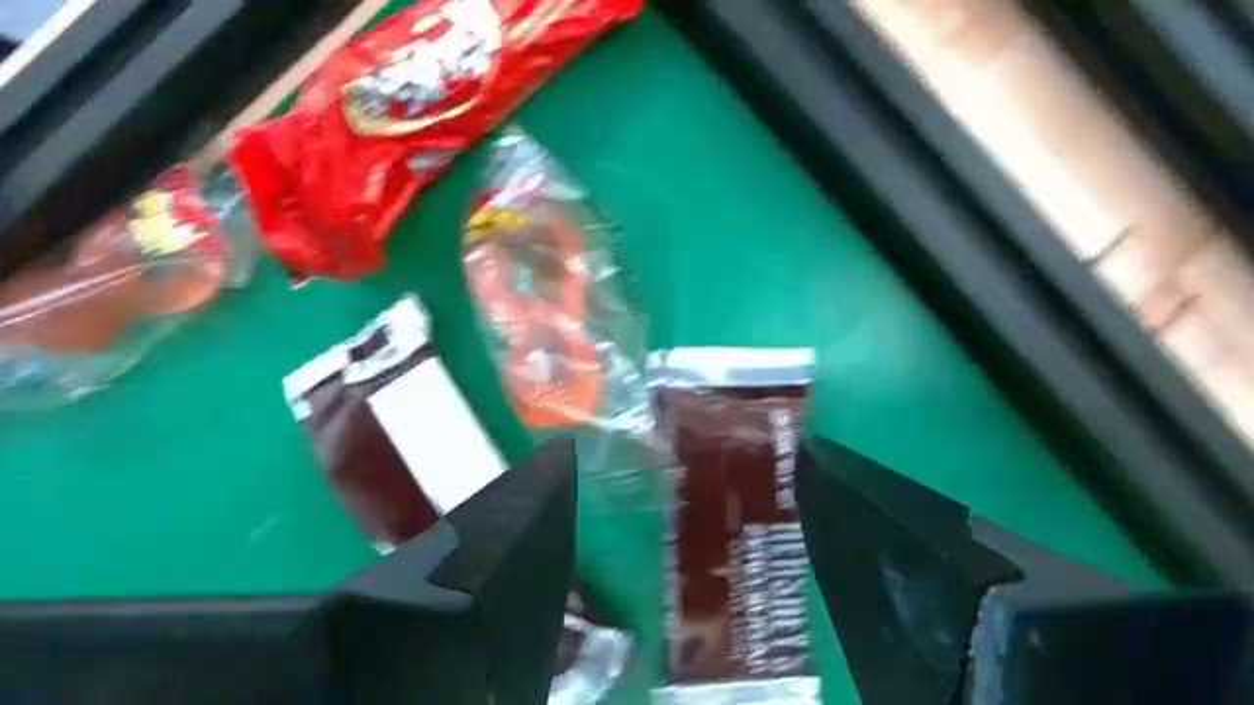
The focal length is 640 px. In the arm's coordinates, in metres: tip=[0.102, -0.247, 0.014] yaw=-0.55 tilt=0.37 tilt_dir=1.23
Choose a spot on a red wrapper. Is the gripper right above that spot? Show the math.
Red wrapper: at (428, 79)
Spot straight below the gripper: (697, 448)
Offset right in the picture ≈ -0.048 m
Offset up in the picture ≈ 0.068 m
Picture right, in the arm's axes = (cos(yaw), sin(yaw)) = (cos(-0.55), sin(-0.55)) = (0.853, -0.523)
Picture up, in the arm's axes = (-sin(yaw), cos(yaw)) = (0.523, 0.853)
Move = offset right × picture right + offset up × picture up = -0.048 × (0.853, -0.523) + 0.068 × (0.523, 0.853) = (-0.005, 0.083) m
Target = tip + move = (0.102, -0.247) + (-0.005, 0.083) = (0.097, -0.164) m
Length of the move = √((-0.005)² + 0.083²) = 0.083 m
Lined up (within 0.02 m)? 0.083 ≥ 0.02, so no
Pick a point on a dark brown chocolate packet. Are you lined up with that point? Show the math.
Dark brown chocolate packet: at (729, 390)
Spot straight below the gripper: (697, 448)
Offset right in the picture ≈ 0.006 m
Offset up in the picture ≈ 0.011 m
Picture right, in the arm's axes = (cos(yaw), sin(yaw)) = (cos(-0.55), sin(-0.55)) = (0.853, -0.523)
Picture up, in the arm's axes = (-sin(yaw), cos(yaw)) = (0.523, 0.853)
Move = offset right × picture right + offset up × picture up = 0.006 × (0.853, -0.523) + 0.011 × (0.523, 0.853) = (0.011, 0.006) m
Target = tip + move = (0.102, -0.247) + (0.011, 0.006) = (0.113, -0.241) m
Length of the move = √(0.011² + 0.006²) = 0.013 m
Lined up (within 0.02 m)? 0.013 < 0.02, so yes
